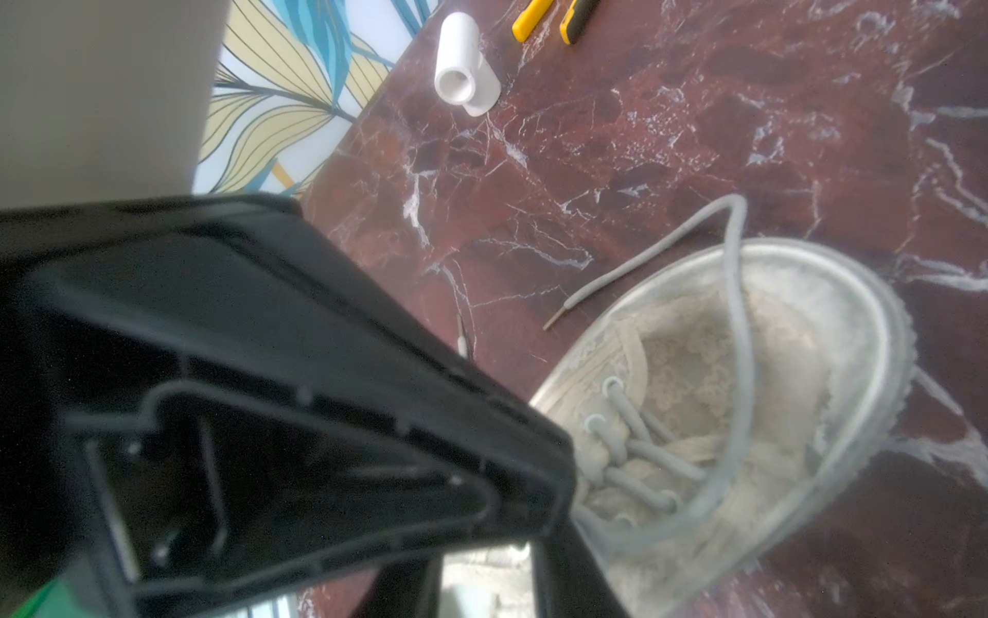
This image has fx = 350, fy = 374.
**Estimate the straight-line distance from the gripper tips to the marble. Tell me briefly.**
23.3cm from the fingertips.

**How distant is the white pipe fitting from the gripper fingertips? Answer in a sentence.**
Distance is 29.0cm.

